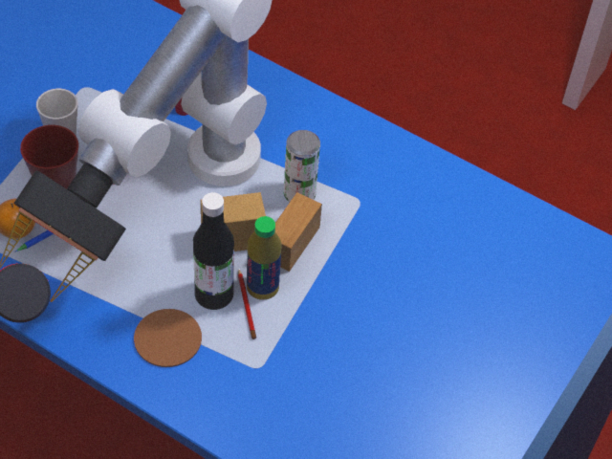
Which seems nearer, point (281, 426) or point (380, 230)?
point (281, 426)

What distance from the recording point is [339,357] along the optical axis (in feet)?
6.40

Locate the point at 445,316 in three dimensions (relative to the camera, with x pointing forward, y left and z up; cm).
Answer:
(200.4, -21.4, -13.5)

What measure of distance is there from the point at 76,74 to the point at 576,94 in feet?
4.83

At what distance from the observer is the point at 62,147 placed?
211.2 centimetres

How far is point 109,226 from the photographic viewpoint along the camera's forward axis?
189.5 centimetres

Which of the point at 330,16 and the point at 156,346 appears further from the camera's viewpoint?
the point at 330,16

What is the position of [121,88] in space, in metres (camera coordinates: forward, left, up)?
(2.257, 0.319, 0.245)

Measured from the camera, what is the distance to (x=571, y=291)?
2044 millimetres

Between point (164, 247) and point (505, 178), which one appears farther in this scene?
point (505, 178)

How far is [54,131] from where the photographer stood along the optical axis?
209.1 centimetres

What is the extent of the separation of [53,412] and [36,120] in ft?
2.53

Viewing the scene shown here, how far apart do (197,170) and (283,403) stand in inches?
17.37

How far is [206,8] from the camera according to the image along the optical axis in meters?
1.85

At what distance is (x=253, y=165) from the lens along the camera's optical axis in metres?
2.13

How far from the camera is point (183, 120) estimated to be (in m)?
2.22

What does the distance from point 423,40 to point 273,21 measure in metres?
0.40
